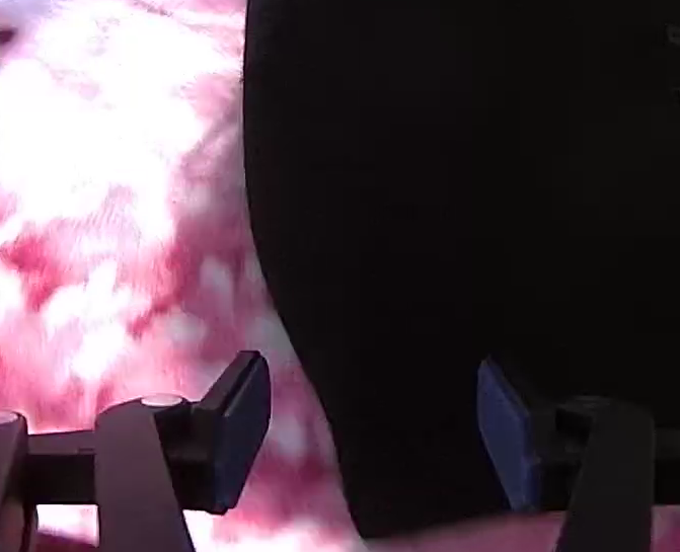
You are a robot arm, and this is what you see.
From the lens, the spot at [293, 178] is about 242 millimeters away.
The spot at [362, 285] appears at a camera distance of 236 millimeters.
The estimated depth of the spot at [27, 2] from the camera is 233 millimeters.
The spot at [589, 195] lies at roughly 276 millimeters from the camera.
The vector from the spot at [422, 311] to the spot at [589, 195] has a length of 88 millimeters.
